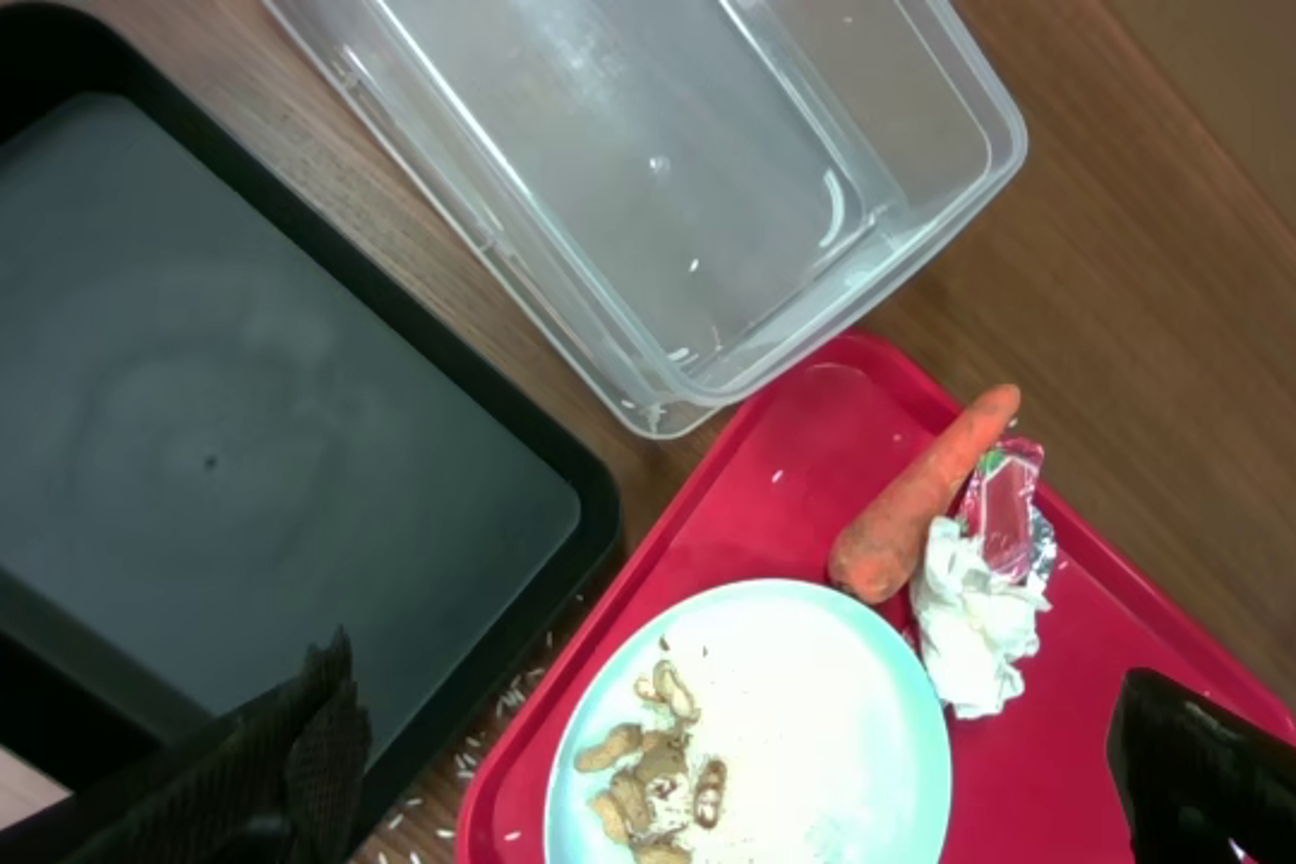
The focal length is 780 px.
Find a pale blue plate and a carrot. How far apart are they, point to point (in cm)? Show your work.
Pale blue plate: pixel (810, 697), depth ≈ 35.4 cm
Carrot: pixel (925, 493), depth ≈ 35.8 cm
Gap in the image plane ≈ 10.7 cm
Depth gap = 35.8 − 35.4 = 0.4 cm
Total distance = √(gap in the image plane² + depth gap²) = √(10.7² + 0.4²) = 10.7 cm
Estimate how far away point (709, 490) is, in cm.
35.6
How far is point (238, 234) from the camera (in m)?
0.30
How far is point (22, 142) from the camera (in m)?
0.28
